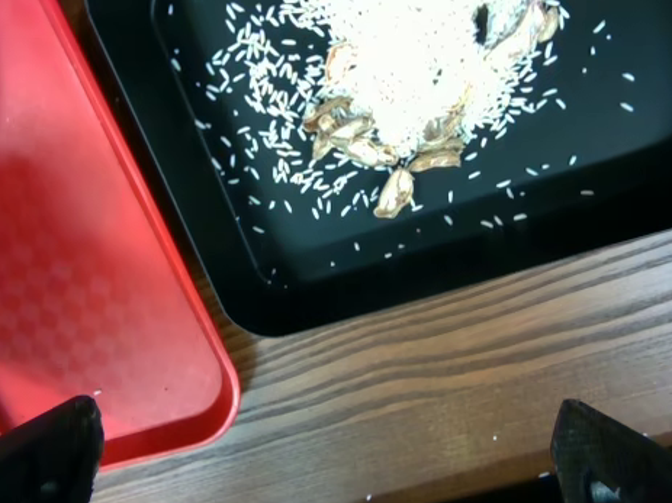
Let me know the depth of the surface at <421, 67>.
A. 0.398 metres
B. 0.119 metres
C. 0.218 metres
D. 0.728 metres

C

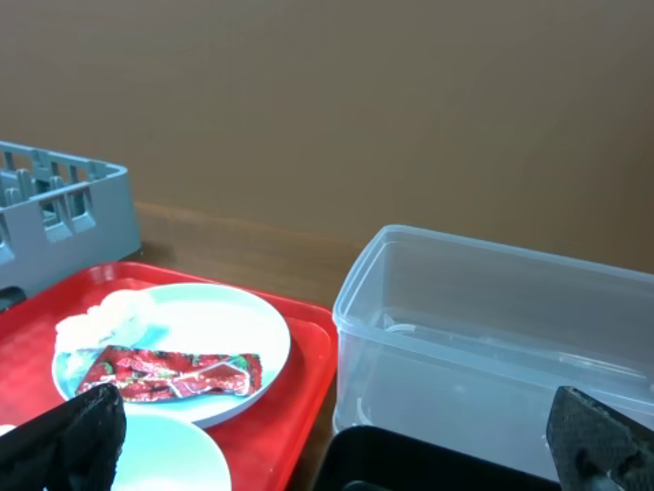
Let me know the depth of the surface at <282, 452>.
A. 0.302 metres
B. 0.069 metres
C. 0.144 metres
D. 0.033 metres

A

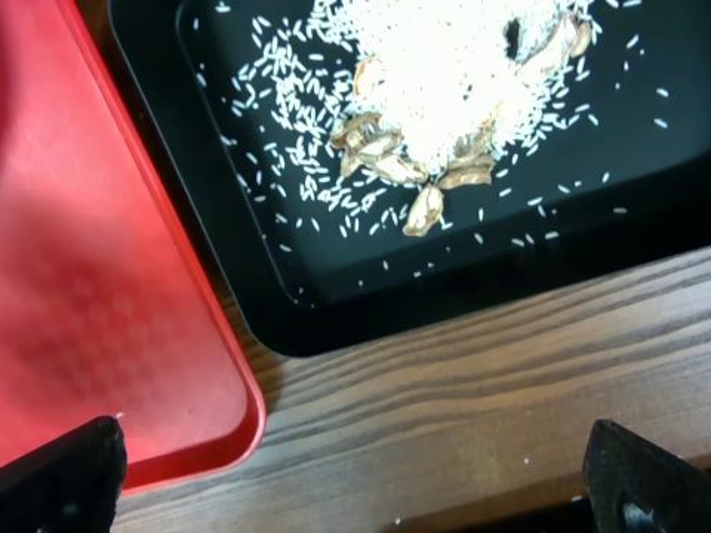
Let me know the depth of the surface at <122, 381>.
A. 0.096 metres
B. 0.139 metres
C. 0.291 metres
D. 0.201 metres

C

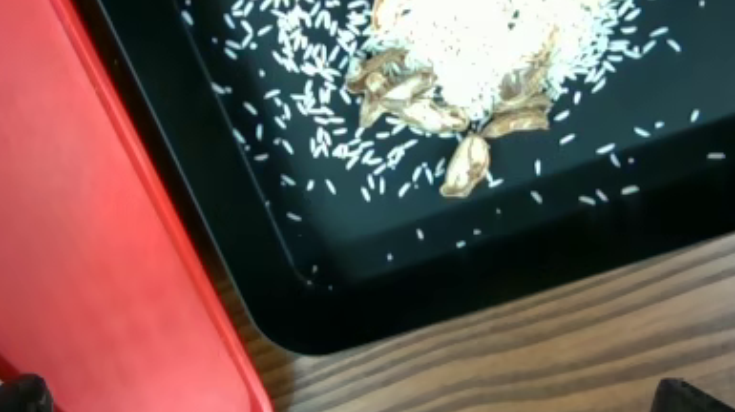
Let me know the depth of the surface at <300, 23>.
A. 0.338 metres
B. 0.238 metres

B

